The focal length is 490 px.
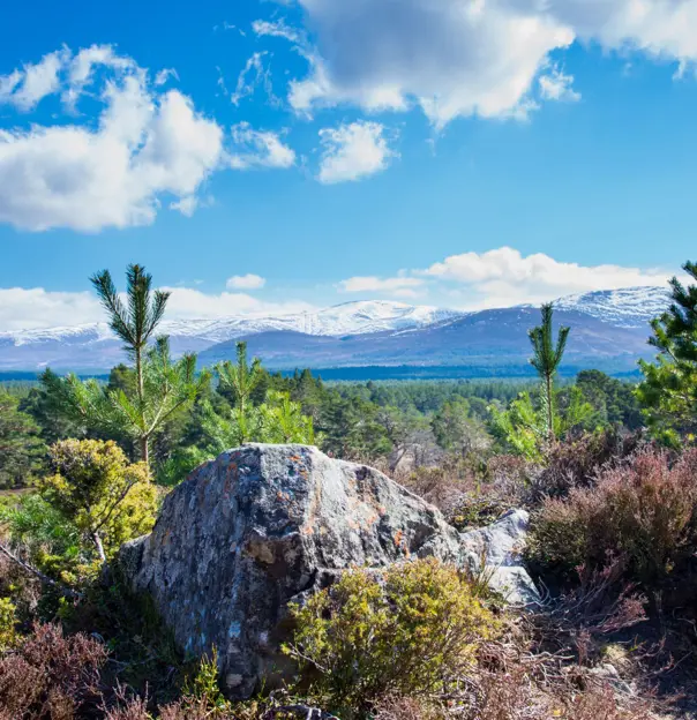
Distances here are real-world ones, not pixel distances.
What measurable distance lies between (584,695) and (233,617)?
2249 millimetres

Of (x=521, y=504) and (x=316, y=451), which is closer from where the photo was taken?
(x=316, y=451)

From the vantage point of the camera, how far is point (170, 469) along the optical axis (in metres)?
9.12

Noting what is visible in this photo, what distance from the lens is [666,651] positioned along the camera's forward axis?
406 cm

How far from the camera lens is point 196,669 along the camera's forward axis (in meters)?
3.32

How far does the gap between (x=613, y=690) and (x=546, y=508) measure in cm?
224

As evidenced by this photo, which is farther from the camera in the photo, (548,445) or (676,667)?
(548,445)

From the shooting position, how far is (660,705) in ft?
10.8

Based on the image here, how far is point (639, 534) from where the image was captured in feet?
15.2

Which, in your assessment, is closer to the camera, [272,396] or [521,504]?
[521,504]

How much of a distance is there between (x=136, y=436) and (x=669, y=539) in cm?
715

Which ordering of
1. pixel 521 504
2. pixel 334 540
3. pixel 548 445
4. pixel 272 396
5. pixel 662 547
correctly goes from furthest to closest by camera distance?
pixel 272 396, pixel 548 445, pixel 521 504, pixel 662 547, pixel 334 540

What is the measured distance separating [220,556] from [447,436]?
49.7 meters

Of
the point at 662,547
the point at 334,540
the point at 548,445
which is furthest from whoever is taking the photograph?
the point at 548,445

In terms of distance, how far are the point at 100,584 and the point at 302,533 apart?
2429mm

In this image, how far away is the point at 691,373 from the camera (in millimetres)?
10109

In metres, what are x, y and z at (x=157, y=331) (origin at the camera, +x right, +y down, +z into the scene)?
(-3.04, -0.45, 7.74)

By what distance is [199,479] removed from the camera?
14.4ft

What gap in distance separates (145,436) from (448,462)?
8.94m

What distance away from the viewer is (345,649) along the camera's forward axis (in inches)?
114

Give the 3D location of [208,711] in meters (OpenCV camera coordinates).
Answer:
(-0.85, 2.13, 2.95)

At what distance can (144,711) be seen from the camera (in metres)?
2.77

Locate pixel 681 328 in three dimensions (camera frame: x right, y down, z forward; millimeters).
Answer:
(7210, -687, 10539)
